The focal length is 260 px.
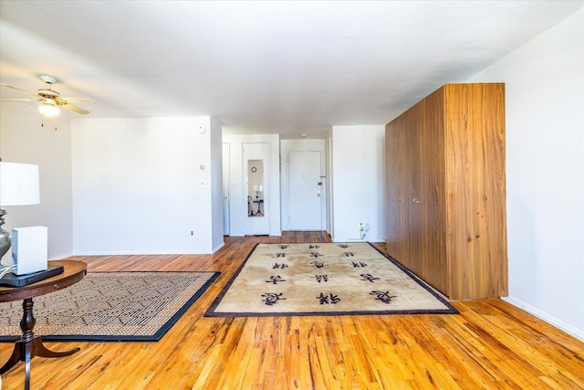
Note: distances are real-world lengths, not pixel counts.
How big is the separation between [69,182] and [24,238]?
12.8ft

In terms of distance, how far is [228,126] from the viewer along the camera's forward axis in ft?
17.0

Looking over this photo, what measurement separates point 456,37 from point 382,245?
365cm

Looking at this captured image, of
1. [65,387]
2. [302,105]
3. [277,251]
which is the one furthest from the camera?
[277,251]

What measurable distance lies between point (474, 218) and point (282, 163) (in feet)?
15.3

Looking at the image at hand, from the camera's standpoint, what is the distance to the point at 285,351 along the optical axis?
178 centimetres

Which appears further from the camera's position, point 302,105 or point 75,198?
point 75,198

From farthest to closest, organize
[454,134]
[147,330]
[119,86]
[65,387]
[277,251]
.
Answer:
[277,251], [119,86], [454,134], [147,330], [65,387]

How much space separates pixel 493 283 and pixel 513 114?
1.62m

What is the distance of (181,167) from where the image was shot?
4.52 meters

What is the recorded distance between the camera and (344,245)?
4.89 m

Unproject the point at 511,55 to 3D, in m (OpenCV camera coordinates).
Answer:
(2.05, -1.30, 2.41)

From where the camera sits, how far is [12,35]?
79.3 inches

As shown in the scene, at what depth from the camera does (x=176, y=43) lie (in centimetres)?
214

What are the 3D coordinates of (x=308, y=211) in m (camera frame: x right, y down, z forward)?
(0.44, 0.42, 6.64)

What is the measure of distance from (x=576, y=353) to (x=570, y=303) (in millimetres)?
384

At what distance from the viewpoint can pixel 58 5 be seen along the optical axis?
1.69m

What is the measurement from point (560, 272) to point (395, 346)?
4.78 feet

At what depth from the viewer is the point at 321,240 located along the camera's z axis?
5.44 m

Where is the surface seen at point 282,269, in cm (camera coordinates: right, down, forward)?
(-13, 103, 354)

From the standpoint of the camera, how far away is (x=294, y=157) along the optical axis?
6.63 metres

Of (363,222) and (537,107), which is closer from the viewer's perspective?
(537,107)

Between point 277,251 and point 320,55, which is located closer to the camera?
point 320,55
